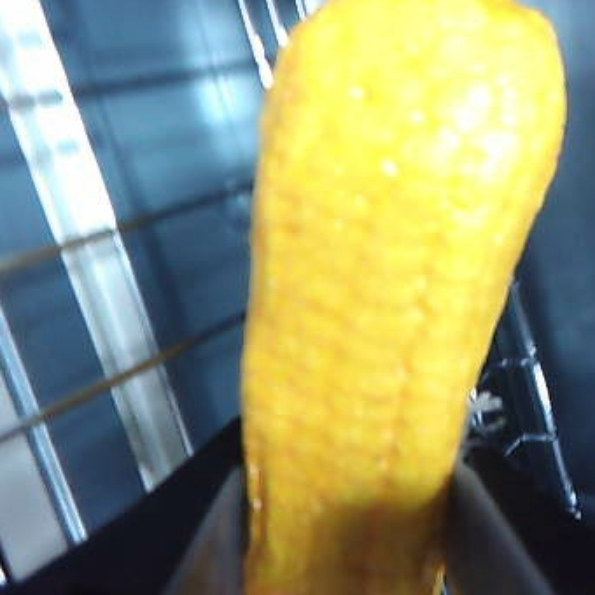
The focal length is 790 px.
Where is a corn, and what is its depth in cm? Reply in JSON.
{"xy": [413, 121], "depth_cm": 8.8}
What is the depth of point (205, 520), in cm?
9.5
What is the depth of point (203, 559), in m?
0.10
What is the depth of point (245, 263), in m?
0.25
